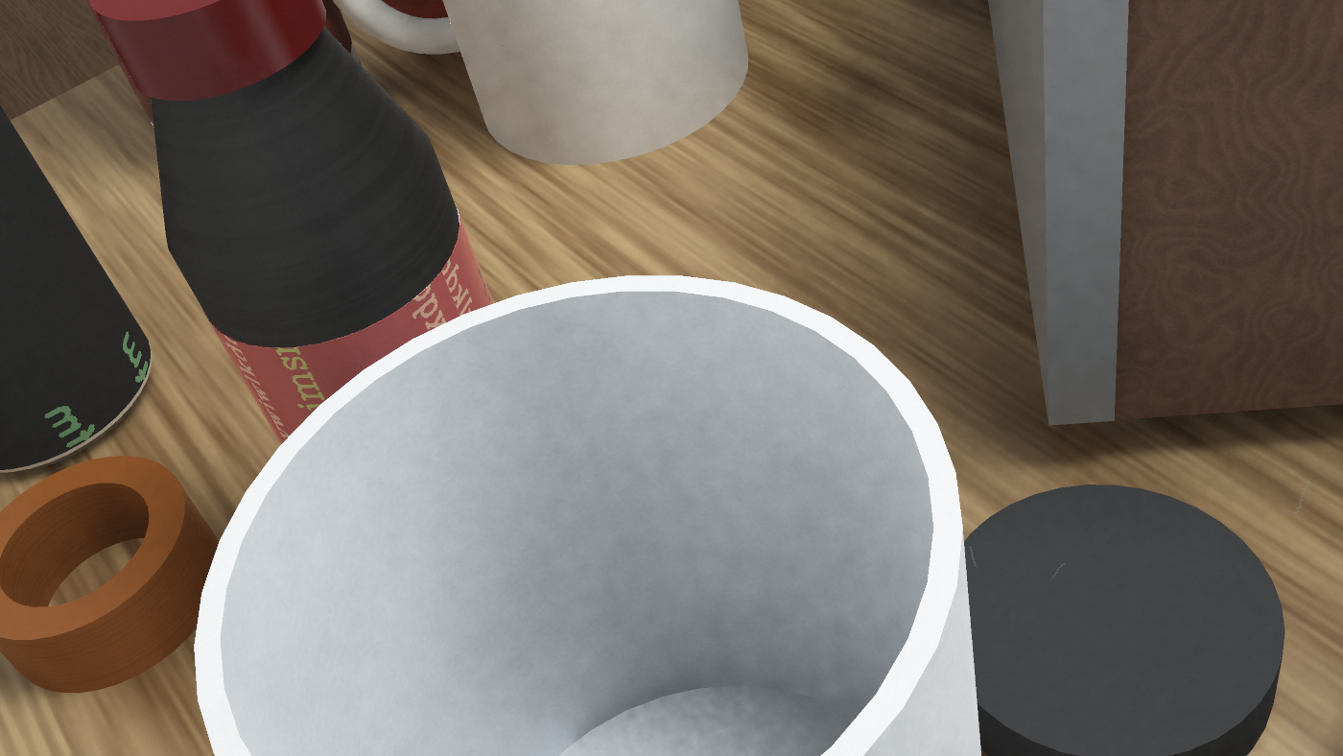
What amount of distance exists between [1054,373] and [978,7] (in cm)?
17.5

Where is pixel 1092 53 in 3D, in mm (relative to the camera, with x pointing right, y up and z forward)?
(63, 48, 210)

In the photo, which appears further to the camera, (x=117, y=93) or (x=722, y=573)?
(x=117, y=93)

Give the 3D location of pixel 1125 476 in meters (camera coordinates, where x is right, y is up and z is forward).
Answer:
(0.088, -0.019, 0.273)

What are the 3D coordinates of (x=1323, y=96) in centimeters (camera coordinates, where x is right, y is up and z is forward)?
(9.9, 4.3, 21.4)

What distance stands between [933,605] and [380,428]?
81 millimetres

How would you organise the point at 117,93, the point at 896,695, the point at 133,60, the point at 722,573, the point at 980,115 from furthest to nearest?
the point at 117,93, the point at 980,115, the point at 722,573, the point at 133,60, the point at 896,695

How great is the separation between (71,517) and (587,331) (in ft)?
0.550

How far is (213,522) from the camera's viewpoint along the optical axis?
31.3 cm

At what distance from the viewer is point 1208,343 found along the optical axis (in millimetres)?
252

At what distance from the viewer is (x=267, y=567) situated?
0.173m

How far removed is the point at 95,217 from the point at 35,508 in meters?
0.138

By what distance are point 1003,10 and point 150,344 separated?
22.2cm

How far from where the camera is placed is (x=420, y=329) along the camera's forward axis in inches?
8.98

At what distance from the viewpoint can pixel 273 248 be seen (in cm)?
21.0

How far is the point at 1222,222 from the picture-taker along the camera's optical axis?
233 mm

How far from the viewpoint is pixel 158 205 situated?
408 millimetres

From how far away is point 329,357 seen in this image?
0.224 m

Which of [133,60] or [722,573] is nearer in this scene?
[133,60]

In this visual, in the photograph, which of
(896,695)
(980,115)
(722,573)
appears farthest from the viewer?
(980,115)

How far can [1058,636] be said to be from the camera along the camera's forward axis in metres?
0.234
